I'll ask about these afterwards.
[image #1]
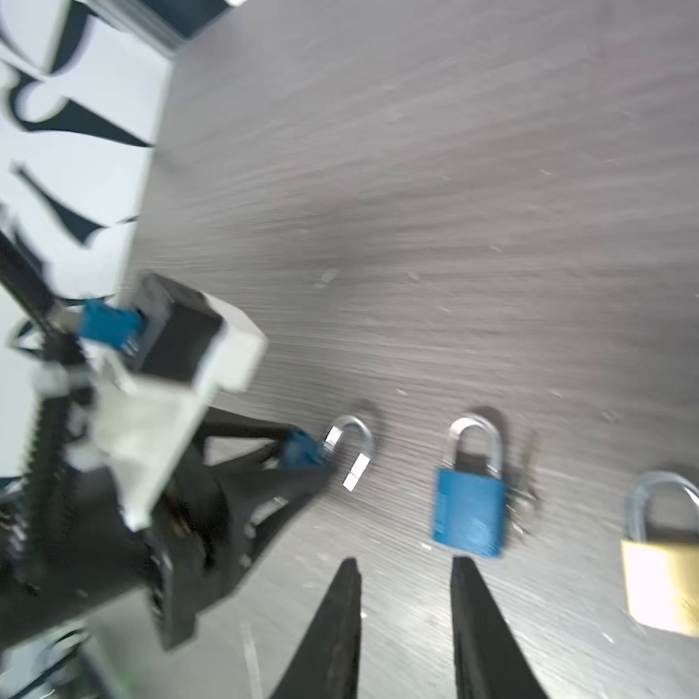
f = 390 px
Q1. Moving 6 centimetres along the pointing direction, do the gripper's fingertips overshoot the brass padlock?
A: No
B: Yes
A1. B

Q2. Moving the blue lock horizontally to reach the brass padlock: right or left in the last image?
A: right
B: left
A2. A

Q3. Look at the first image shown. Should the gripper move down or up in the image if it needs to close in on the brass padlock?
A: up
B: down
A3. B

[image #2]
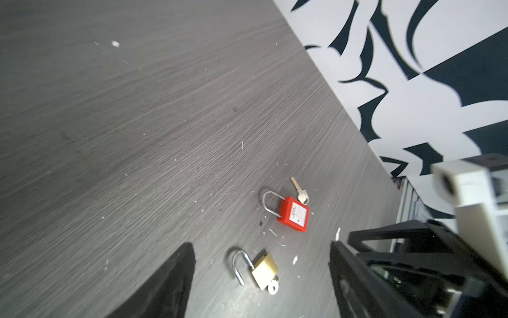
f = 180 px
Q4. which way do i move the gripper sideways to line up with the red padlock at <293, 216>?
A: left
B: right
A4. B

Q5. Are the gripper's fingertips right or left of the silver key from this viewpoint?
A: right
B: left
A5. B

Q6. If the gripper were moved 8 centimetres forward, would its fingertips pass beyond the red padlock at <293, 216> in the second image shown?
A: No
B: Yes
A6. A

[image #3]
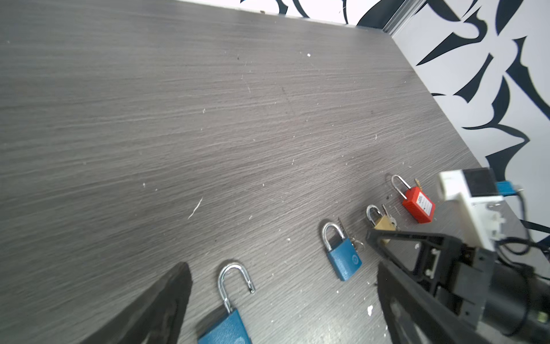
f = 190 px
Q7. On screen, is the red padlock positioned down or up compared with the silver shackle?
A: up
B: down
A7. A

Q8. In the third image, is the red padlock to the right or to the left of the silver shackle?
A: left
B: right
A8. B

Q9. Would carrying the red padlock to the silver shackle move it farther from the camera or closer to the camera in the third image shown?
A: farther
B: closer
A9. B

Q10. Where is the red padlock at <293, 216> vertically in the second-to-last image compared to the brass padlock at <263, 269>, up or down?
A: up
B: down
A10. A

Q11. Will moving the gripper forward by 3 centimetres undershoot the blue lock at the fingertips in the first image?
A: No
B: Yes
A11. B

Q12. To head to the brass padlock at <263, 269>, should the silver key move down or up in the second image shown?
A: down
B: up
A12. A

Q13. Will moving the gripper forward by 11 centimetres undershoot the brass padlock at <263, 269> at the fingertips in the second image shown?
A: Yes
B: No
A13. B

